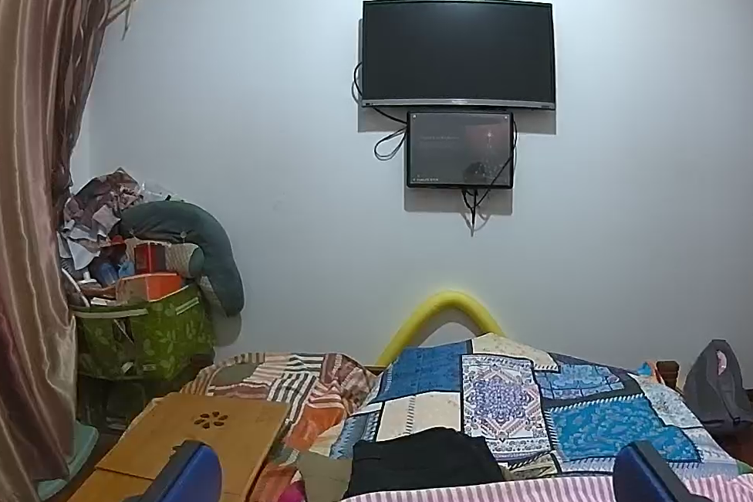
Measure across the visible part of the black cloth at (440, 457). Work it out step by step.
Physical size ≈ 22.0 cm
Opposite edges: (351, 466), (490, 453)
Size in pixels = √((490 − 351)² + (466 − 453)²) = 140 px
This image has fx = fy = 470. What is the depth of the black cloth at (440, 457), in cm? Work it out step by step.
Distance = focal length × physical size / size in pixels = 470 × 22.0 / 140 = 73.9 cm
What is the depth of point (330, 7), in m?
1.585
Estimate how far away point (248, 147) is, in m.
1.753
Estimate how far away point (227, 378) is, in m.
1.224
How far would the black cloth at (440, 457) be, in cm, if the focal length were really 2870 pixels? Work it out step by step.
Distance = focal length × physical size / size in pixels = 2870 × 22.0 / 140 = 451.0 cm
